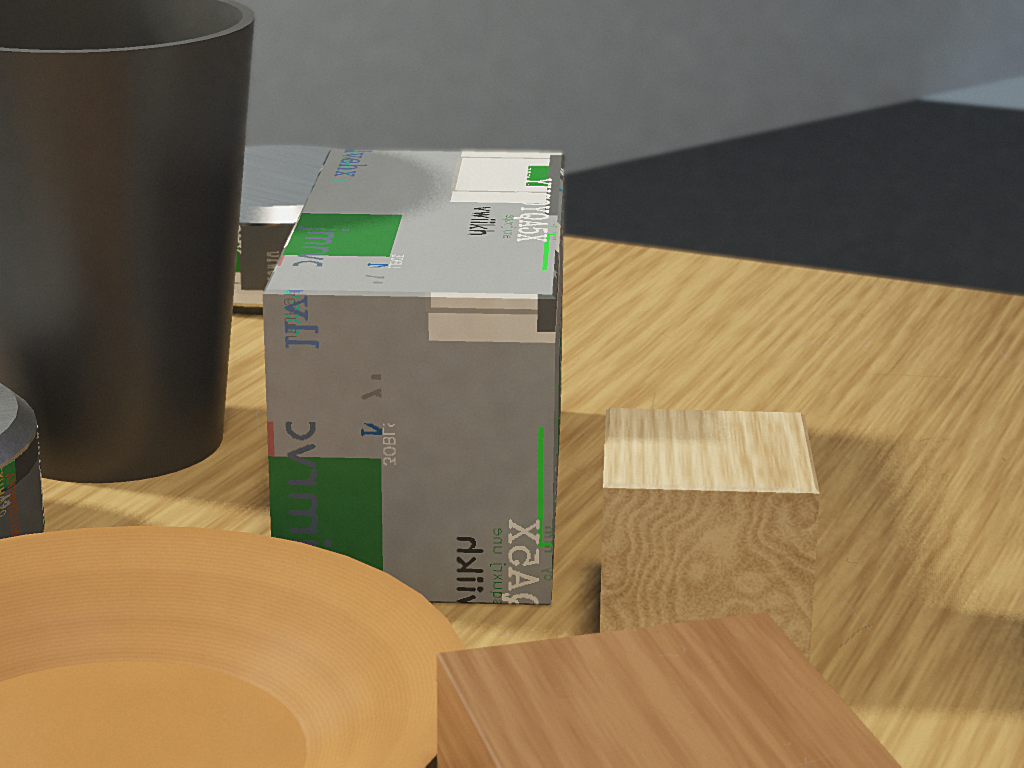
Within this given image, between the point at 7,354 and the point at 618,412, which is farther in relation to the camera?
the point at 7,354

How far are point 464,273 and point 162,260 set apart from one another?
9.4 centimetres

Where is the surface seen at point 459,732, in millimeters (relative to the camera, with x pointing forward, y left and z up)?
(367, 9, -58)

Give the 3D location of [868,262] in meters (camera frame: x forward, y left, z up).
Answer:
(3.882, -0.629, 0.214)

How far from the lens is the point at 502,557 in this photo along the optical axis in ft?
1.613

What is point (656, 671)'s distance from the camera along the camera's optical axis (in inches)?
14.65

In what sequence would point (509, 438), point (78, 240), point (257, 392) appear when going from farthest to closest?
1. point (257, 392)
2. point (78, 240)
3. point (509, 438)

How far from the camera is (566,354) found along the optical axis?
0.654 meters

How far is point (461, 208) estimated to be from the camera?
1.748 feet

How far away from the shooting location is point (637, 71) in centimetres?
448.9

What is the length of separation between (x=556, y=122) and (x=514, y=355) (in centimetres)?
394.4

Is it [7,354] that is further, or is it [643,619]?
[7,354]

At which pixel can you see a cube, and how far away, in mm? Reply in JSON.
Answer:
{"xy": [708, 519], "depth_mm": 451}

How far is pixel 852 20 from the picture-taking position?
486.6cm

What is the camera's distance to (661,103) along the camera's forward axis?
4557mm

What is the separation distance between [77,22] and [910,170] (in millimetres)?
4015

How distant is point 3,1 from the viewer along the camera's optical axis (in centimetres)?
57.4

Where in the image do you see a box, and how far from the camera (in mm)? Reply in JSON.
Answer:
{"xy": [422, 370], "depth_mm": 477}

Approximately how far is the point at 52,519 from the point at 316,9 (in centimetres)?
348.1
